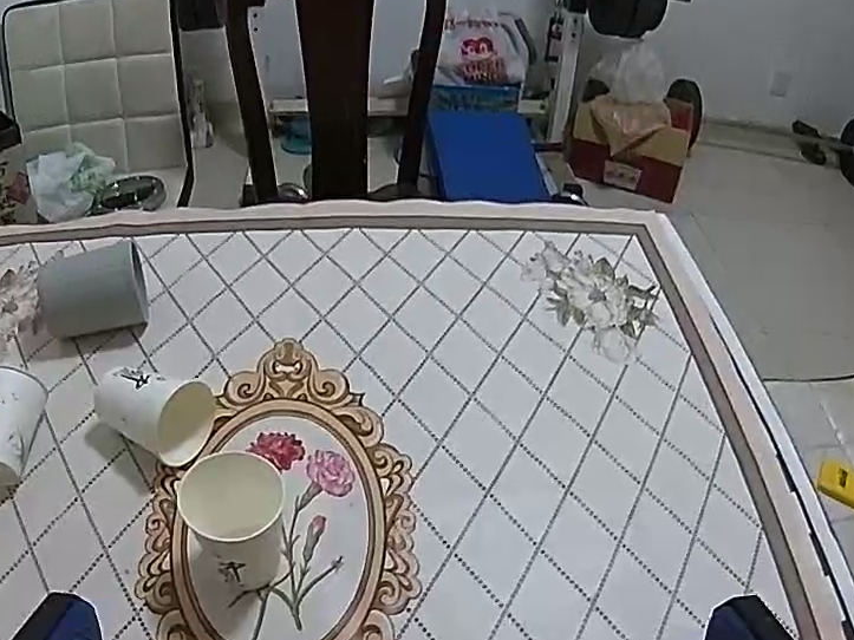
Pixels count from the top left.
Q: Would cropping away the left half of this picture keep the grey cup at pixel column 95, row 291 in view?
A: no
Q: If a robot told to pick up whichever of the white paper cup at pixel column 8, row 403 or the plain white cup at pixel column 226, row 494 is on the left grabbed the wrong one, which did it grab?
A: the plain white cup
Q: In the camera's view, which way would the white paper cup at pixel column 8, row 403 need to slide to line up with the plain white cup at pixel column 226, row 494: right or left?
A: right
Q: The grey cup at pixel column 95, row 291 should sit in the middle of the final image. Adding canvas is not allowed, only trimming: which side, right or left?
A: right
